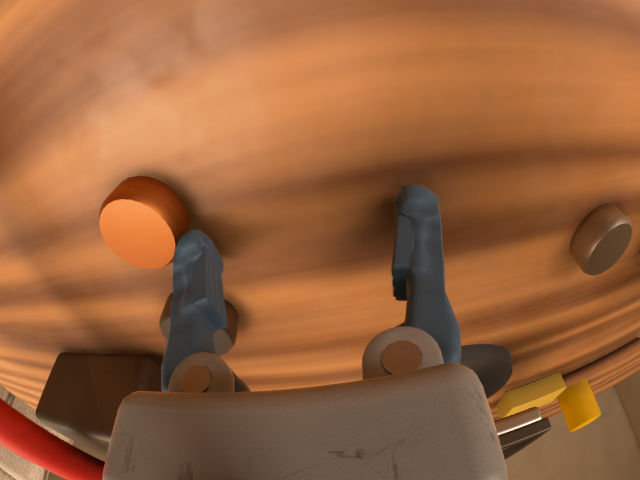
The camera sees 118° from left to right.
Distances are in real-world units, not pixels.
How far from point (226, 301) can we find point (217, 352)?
0.107 feet

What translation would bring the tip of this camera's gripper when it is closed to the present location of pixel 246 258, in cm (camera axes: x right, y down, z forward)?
(-2.7, 1.3, 1.6)

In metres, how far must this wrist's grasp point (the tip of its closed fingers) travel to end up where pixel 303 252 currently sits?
0.018

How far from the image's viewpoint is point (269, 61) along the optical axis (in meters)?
0.087

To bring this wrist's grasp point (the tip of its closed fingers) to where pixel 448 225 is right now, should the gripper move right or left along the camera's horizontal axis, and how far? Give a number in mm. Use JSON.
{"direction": "right", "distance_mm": 65}

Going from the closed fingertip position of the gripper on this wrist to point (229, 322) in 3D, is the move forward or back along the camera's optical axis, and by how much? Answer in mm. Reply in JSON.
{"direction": "forward", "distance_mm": 28}

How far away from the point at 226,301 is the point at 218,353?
3.3 cm

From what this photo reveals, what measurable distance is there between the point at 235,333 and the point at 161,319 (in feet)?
0.133

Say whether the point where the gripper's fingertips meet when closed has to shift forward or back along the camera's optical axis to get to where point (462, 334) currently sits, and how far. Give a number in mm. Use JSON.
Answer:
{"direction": "forward", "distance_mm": 67}

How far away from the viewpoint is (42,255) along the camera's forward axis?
134 mm

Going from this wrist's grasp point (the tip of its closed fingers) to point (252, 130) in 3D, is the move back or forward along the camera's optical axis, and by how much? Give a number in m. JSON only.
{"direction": "back", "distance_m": 0.021}

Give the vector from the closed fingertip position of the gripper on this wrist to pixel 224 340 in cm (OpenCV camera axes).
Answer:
(-4.4, 5.8, 3.0)

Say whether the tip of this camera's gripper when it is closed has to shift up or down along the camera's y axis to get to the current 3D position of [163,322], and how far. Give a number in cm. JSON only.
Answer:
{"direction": "down", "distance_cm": 4.8}

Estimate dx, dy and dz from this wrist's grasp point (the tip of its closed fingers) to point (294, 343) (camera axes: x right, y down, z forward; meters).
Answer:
(-0.009, 0.069, 0.062)

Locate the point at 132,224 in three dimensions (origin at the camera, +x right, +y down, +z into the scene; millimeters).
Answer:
(-74, -6, 106)

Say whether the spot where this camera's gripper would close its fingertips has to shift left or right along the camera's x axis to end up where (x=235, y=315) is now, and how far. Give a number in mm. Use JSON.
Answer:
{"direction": "left", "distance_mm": 39}

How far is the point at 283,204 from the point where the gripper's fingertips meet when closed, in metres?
0.012

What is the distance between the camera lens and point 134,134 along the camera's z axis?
0.098 meters

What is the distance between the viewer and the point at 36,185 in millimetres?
106

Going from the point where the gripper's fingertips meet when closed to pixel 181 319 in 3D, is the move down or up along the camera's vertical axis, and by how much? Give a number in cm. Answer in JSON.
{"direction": "down", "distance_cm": 3.0}
